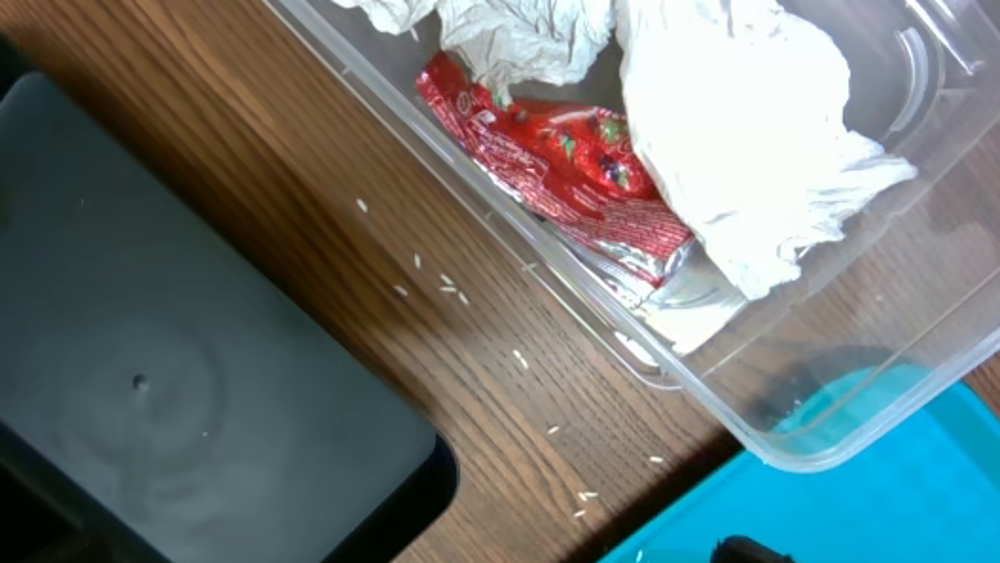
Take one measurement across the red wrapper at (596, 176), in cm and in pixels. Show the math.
True span ≈ 12.1 cm
Edges: (431, 59), (689, 243)
Span in pixels = √((689 - 431)² + (243 - 59)²) = 317 px
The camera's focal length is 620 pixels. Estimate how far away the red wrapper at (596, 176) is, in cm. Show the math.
Distance = focal length × true span / span in pixels = 620 × 12.1 / 317 = 23.7 cm
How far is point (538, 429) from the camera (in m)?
0.292
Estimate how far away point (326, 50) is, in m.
0.260
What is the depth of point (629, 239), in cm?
24.0
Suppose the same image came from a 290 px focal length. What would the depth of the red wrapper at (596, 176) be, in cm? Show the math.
Distance = focal length × true span / span in pixels = 290 × 12.1 / 317 = 11.1 cm
